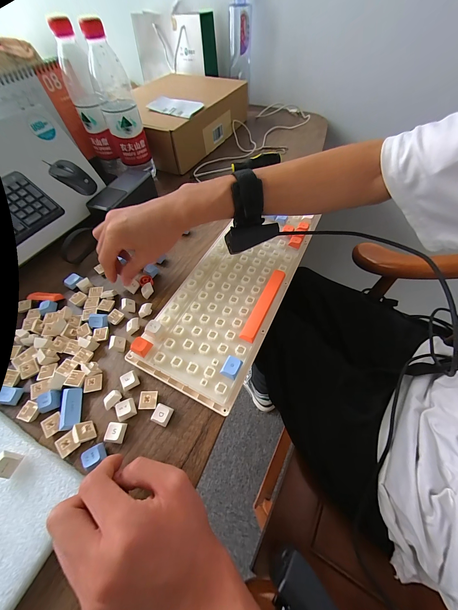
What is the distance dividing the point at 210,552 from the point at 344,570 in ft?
1.182

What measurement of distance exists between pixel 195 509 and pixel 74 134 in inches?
25.67

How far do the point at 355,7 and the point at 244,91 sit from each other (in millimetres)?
307

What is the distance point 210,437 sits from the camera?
0.776 ft

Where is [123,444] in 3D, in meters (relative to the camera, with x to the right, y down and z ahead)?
(-0.106, 0.141, 0.235)

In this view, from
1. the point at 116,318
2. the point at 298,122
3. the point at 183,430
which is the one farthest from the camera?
the point at 298,122

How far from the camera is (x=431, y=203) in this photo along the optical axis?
9.78 inches

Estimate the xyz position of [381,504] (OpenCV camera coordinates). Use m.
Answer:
(0.205, 0.267, 0.312)

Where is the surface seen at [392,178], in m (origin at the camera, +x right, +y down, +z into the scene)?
(0.180, -0.140, 0.256)

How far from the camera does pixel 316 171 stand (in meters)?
0.268

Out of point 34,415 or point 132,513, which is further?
point 34,415

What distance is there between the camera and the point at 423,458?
30.6 cm

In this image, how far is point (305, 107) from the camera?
906 mm

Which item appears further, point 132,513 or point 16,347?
point 16,347

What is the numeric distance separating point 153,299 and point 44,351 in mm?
140

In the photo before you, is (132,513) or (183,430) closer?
(132,513)

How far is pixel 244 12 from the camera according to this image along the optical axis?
643 mm

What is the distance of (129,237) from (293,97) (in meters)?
0.960

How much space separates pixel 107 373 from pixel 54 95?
0.526 m

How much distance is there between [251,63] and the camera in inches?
27.83

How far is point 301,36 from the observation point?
0.663 m

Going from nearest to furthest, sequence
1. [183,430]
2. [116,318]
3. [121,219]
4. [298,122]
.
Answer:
[183,430] < [121,219] < [116,318] < [298,122]

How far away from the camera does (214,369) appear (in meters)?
0.257
